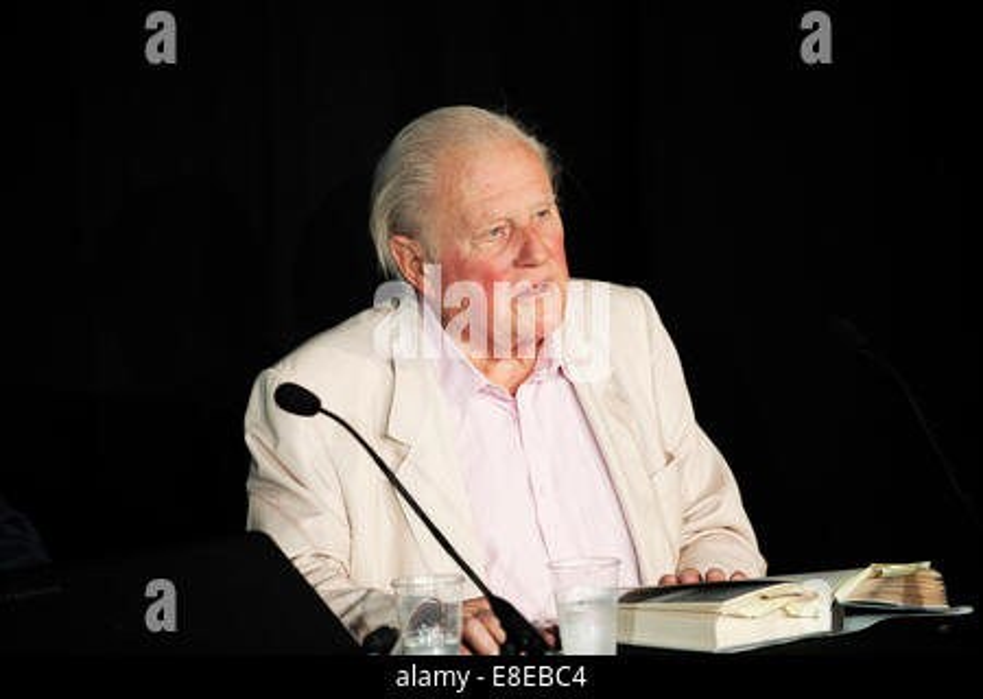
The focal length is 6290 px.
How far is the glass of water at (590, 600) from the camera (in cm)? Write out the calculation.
Opposite edges: (585, 558), (585, 655)
Real size across the view: about 10.2 cm
Size in pixels = 655 - 558 = 97 px
Distance from the camera = focal length * real size / size in pixels = 6290 * 10.2 / 97 = 661.4 cm
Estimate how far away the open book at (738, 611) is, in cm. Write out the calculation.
Opposite edges: (616, 624), (833, 608)
Real size across the view: about 23.1 cm
Size in pixels = sqrt((833 - 616)^2 + (624 - 608)^2) = 218 px
Distance from the camera = focal length * real size / size in pixels = 6290 * 23.1 / 218 = 666.5 cm
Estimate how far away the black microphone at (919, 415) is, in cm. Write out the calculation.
Opposite edges: (834, 317), (982, 531)
Real size across the view: about 28.6 cm
Size in pixels = sqrt((982 - 834)^2 + (531 - 317)^2) = 260 px
Distance from the camera = focal length * real size / size in pixels = 6290 * 28.6 / 260 = 691.9 cm
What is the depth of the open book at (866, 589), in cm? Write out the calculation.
Opposite edges: (782, 577), (943, 577)
Real size across the view: about 17.6 cm
Size in pixels = 943 - 782 = 161 px
Distance from the camera = focal length * real size / size in pixels = 6290 * 17.6 / 161 = 687.6 cm
